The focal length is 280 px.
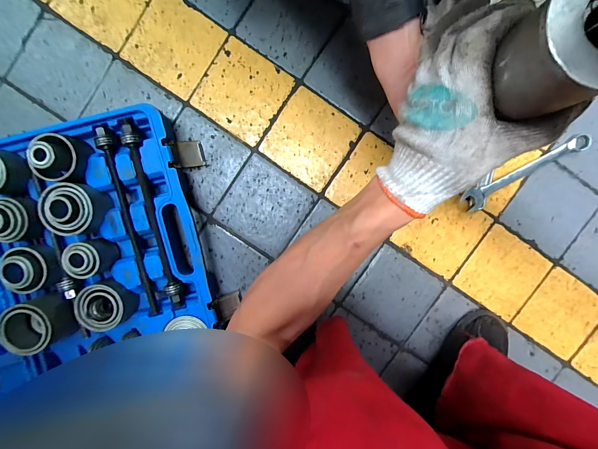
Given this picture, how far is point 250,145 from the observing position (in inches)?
20.86

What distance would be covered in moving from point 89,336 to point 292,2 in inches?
28.04

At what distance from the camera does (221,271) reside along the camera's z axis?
56.4 centimetres

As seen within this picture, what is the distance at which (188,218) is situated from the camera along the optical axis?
492mm

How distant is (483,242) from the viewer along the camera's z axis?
550 mm

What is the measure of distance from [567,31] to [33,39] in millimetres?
736

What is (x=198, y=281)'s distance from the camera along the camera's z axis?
501 millimetres

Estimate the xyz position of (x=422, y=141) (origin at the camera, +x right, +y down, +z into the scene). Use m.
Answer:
(0.105, -0.071, 0.235)

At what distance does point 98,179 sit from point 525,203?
81.9cm

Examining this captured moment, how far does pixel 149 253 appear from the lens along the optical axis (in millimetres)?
540

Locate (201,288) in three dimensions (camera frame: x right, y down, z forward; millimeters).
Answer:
(-177, 115, 500)

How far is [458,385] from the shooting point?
1.399 ft

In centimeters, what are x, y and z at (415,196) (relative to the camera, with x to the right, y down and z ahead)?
(10.9, -2.6, 25.8)

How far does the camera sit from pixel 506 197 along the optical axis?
1.771 ft

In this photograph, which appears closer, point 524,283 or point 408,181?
point 408,181

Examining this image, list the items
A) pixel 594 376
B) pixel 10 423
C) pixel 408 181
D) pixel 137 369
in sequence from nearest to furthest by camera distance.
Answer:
pixel 408 181 → pixel 10 423 → pixel 137 369 → pixel 594 376

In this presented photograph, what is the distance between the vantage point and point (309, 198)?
0.543 meters

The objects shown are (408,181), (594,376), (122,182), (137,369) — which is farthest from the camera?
(594,376)

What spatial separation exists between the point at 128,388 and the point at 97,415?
5.2 centimetres

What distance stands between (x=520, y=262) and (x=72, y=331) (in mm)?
871

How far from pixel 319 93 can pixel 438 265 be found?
16.20 inches

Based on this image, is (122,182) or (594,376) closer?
(122,182)
